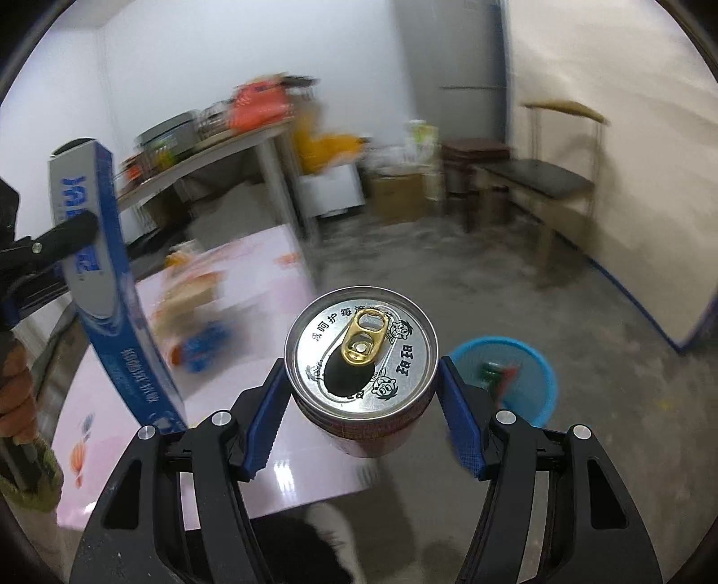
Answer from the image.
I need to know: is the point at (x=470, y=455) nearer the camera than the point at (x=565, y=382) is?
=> yep
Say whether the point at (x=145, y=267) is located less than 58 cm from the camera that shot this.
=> nope
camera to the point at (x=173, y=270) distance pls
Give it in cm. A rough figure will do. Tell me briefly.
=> Depth: 33 cm.
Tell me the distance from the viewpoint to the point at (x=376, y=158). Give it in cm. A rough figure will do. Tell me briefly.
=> 157 cm, roughly.
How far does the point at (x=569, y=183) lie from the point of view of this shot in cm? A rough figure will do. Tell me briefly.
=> 76 cm from the camera.
